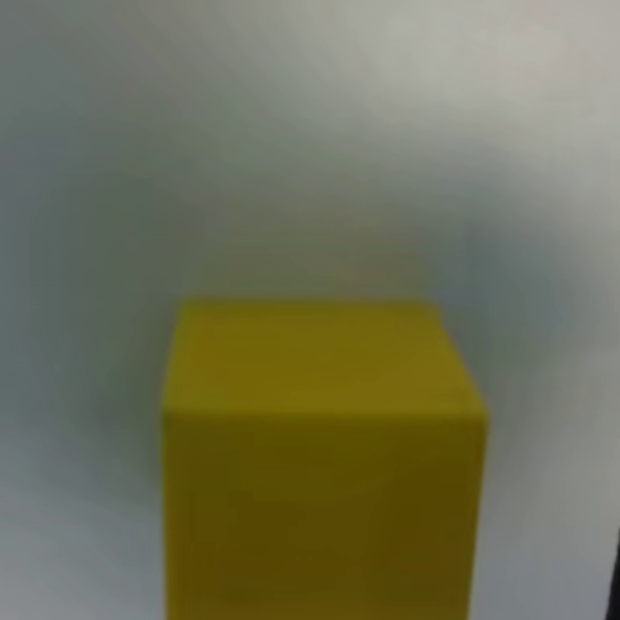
**Question:** Q: in the tool frame, how should the end effector translate to align with the yellow cube at pixel (x=324, y=431)?
**Answer:** 0.7 cm to the right; 1.6 cm up

